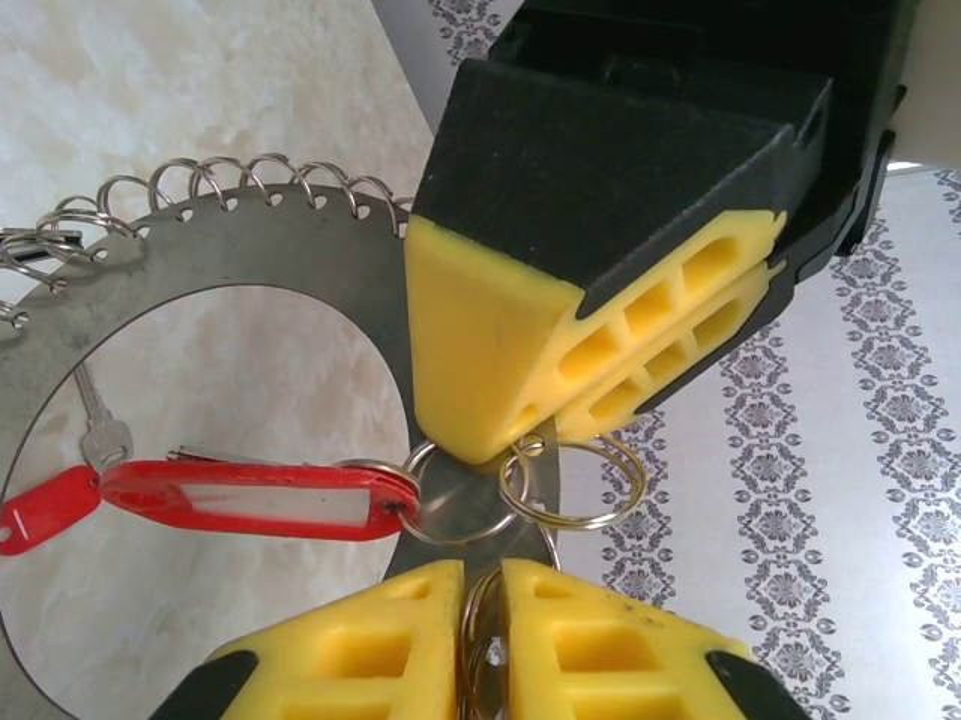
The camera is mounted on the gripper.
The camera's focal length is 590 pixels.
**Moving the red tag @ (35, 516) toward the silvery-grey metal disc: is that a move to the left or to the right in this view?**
right

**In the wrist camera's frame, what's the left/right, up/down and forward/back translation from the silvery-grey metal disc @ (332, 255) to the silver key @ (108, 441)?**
13.8 cm to the left, 6.1 cm down, 13.4 cm forward

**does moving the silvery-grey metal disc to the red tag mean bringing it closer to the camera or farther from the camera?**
farther

